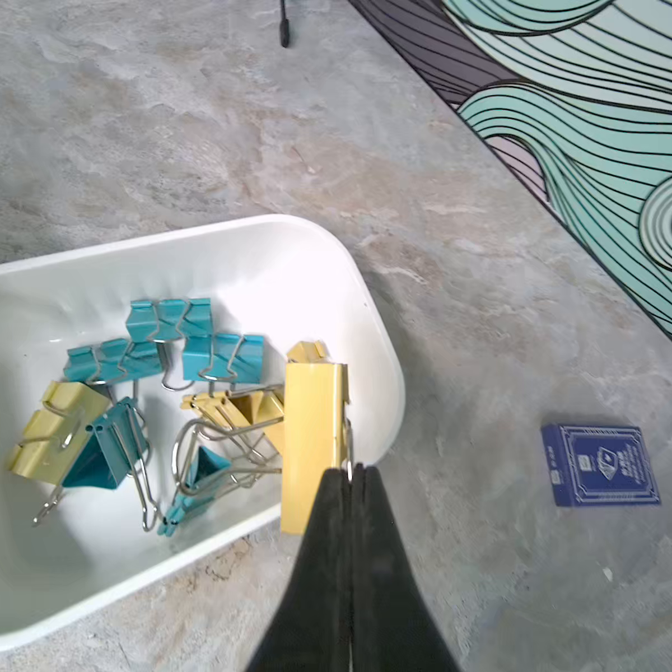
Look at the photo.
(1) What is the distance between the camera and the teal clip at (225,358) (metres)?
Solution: About 0.255 m
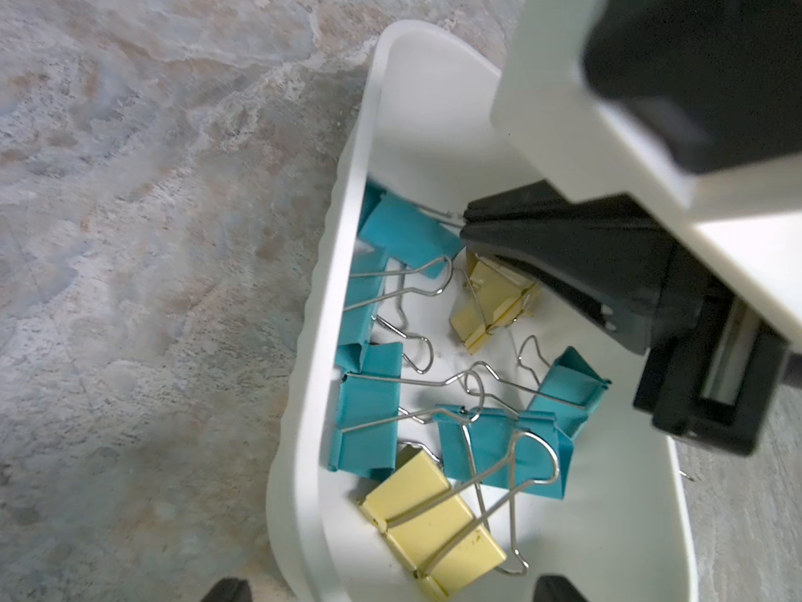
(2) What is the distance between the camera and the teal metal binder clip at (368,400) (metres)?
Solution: About 0.171 m
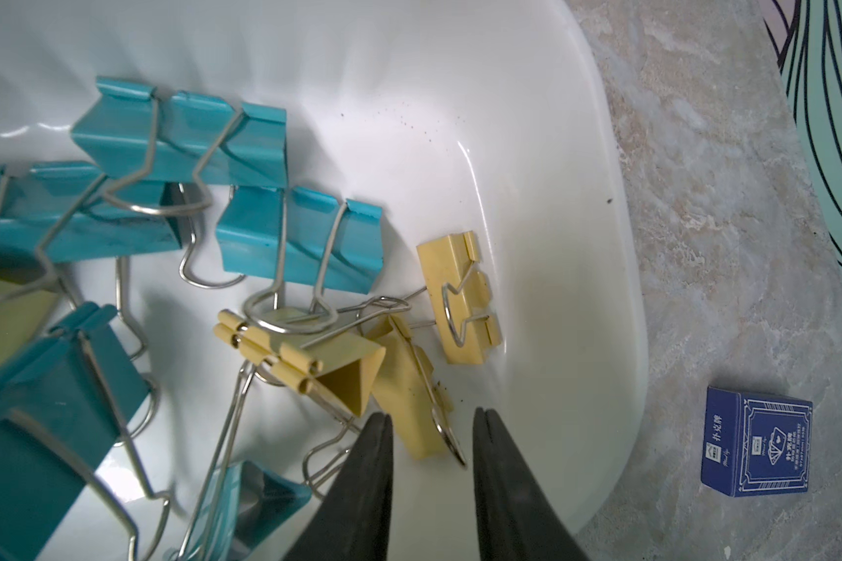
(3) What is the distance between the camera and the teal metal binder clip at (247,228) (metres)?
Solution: About 0.108 m
